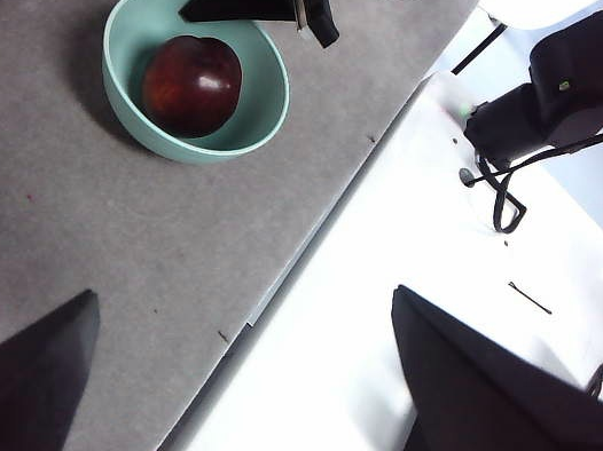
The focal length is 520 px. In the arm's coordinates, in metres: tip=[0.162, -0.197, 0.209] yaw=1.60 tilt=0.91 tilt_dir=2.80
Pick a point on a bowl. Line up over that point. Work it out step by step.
Bowl: at (126, 32)
Where the gripper would land: (95, 381)
Error right in the picture ≈ -0.016 m, after correcting for the viewing angle (in raw pixels, the point is right of the landing spot)
Error up in the picture ≈ 0.197 m
Picture right, in the arm's axes = (cos(yaw), sin(yaw)) = (cos(1.60), sin(1.60)) = (-0.029, 1.000)
Picture up, in the arm's axes = (-sin(yaw), cos(yaw)) = (-1.000, -0.029)
Move = error right · picture right + error up · picture up = -0.016 · (-0.029, 1.000) + 0.197 · (-1.000, -0.029) = (-0.197, -0.022) m
Target = tip + move = (0.162, -0.197) + (-0.197, -0.022) = (-0.035, -0.219) m
Distance to move = √((-0.197)² + (-0.022)²) = 0.198 m
Lined up before the move (within 0.02 m)? 0.198 ≥ 0.02, so no
